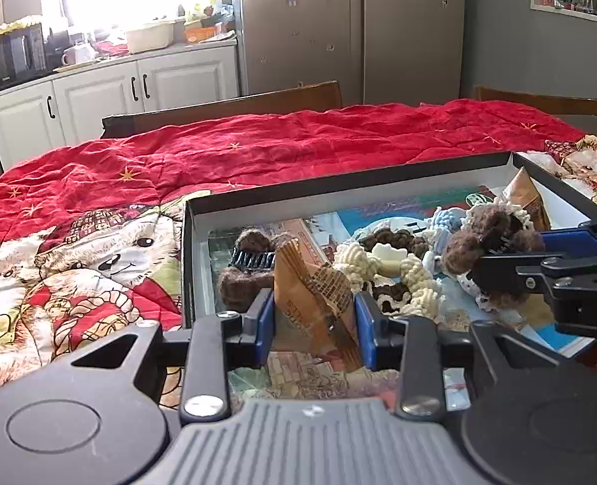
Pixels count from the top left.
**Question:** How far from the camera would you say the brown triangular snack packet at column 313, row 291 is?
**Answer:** 14.7cm

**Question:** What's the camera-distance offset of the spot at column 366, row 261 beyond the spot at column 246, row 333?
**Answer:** 9.3cm

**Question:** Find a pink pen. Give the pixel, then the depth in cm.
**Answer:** No pink pen in this image

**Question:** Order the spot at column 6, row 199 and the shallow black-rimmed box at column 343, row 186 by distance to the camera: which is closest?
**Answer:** The shallow black-rimmed box at column 343, row 186

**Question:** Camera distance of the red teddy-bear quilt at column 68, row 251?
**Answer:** 28.6cm

